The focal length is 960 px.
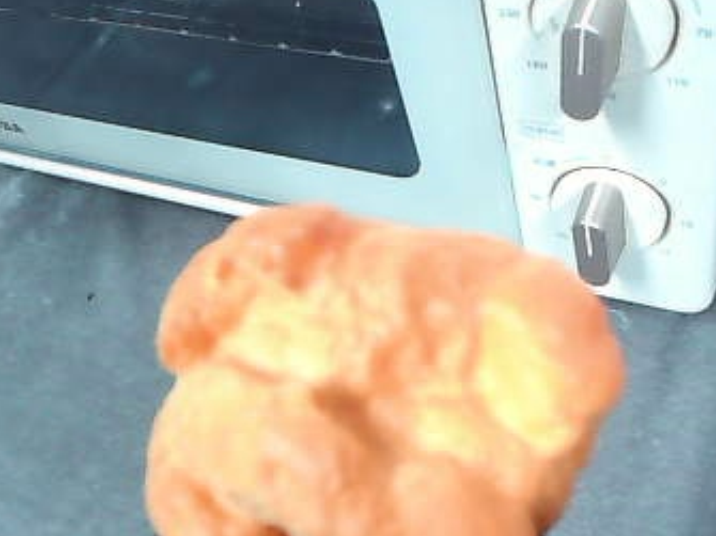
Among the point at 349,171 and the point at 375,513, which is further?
the point at 349,171

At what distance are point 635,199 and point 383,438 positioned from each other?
0.216 m

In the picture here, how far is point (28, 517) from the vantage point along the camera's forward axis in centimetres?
38.4

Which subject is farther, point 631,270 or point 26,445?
point 26,445

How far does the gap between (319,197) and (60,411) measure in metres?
0.147

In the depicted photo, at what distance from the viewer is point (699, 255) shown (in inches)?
12.02

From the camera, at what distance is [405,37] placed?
28.0 centimetres

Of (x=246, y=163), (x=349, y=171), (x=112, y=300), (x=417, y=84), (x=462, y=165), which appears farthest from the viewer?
(x=112, y=300)

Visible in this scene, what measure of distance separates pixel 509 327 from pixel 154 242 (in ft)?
1.228

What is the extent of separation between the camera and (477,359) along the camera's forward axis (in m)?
0.099

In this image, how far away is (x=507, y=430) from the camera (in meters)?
0.097

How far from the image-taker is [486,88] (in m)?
0.283

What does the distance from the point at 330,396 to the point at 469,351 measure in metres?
0.015

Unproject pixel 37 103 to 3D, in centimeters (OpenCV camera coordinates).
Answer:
(-14.4, -7.4, 43.6)

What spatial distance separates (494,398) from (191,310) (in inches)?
1.34

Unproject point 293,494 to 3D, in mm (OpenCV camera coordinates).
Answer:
(-6, 22, 91)

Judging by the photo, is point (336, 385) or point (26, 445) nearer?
point (336, 385)

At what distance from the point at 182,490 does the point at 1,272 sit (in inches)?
15.80

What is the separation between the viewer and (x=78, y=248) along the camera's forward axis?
46.6 centimetres

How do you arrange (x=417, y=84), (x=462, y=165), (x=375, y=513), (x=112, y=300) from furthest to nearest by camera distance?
(x=112, y=300), (x=462, y=165), (x=417, y=84), (x=375, y=513)

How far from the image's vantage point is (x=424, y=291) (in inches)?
3.96

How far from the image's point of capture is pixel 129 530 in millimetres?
369

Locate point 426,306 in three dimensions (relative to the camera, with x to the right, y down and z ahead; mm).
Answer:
(7, 4, 100)
